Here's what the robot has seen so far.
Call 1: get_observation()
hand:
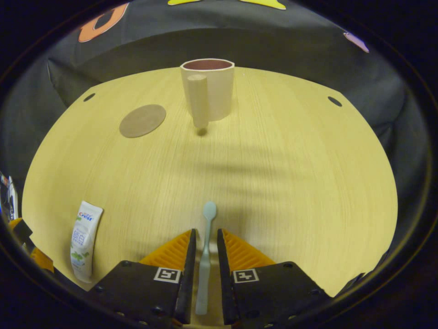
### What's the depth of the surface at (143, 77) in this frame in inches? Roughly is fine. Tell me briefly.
Estimated at 14 inches.

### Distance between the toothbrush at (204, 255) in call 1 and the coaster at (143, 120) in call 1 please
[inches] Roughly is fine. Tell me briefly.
About 10 inches, straight-line.

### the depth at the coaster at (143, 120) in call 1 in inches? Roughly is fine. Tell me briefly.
About 9 inches from the camera.

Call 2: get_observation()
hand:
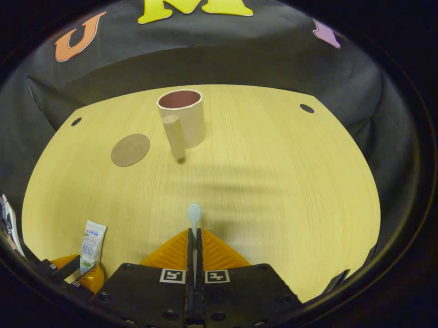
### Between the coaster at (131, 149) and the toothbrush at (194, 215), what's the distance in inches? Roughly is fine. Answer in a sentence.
It's about 9 inches.

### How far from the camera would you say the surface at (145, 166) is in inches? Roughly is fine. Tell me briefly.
Looks like 10 inches.

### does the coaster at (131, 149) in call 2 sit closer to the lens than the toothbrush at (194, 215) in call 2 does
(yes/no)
no

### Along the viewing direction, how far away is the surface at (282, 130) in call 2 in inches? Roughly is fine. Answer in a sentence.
The camera is 13 inches from the surface at (282, 130) in call 2.

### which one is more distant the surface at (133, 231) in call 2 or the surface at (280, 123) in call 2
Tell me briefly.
Farther: the surface at (280, 123) in call 2

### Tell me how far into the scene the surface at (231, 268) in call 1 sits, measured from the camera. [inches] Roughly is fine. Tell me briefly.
Depth: 3 inches.

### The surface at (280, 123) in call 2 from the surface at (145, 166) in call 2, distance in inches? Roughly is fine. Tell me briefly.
Roughly 13 inches in a straight line.

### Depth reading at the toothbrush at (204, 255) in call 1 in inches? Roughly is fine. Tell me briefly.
Estimated at 5 inches.

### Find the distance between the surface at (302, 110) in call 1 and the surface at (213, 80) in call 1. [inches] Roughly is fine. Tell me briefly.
Best guess: 8 inches.

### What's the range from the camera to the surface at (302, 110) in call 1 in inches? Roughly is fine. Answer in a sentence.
I'd say 11 inches.

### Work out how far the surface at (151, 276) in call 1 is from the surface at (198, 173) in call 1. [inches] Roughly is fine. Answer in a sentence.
I'd say 5 inches.

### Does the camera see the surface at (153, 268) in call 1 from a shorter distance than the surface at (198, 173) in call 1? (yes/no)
yes

